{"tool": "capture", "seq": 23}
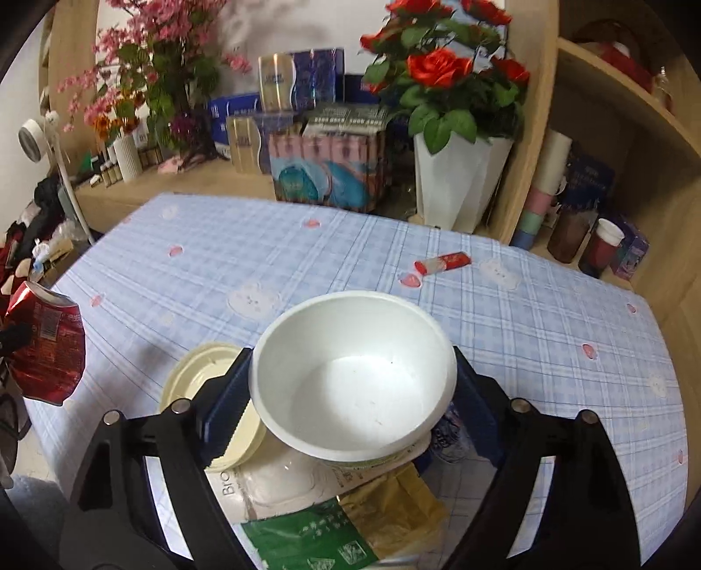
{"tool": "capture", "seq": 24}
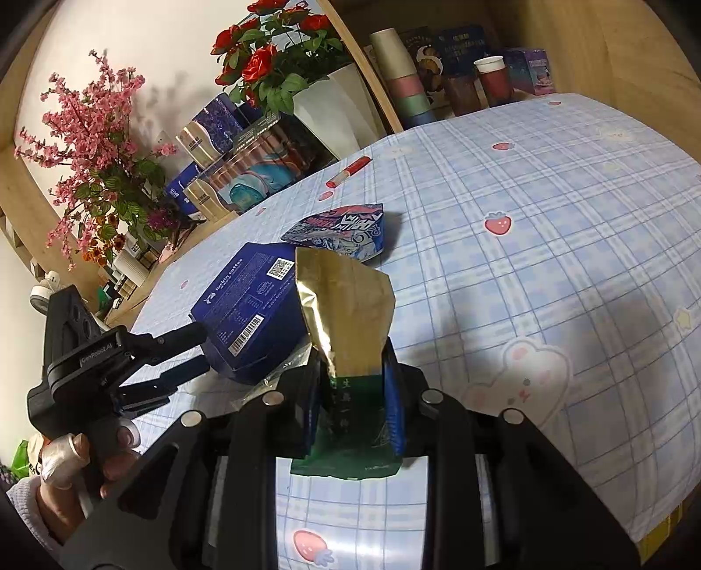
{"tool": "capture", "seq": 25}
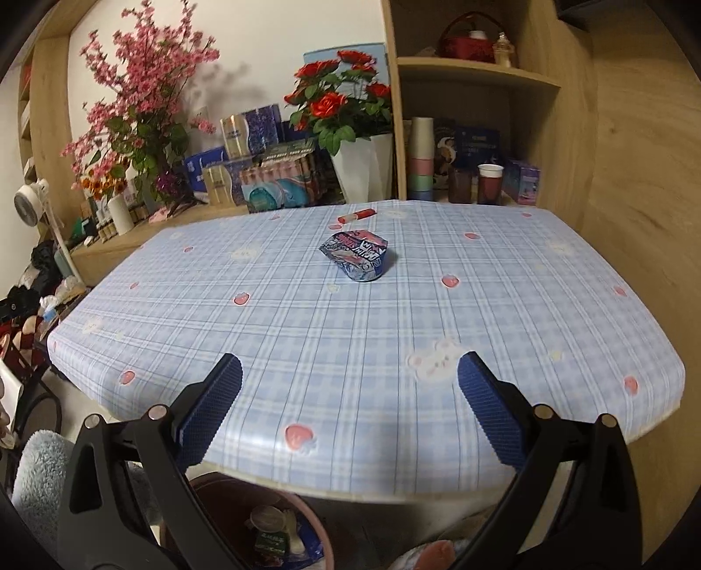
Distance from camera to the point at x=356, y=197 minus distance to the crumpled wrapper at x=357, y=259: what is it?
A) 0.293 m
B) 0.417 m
A

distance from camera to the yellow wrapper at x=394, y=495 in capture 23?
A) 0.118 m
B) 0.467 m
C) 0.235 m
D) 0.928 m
A

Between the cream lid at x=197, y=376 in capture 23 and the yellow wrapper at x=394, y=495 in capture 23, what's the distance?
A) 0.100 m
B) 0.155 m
B

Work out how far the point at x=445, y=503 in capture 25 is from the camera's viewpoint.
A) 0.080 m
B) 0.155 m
B

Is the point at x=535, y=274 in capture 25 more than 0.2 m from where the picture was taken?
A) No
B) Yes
B

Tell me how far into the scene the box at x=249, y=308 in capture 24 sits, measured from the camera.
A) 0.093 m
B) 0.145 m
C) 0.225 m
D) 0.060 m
C

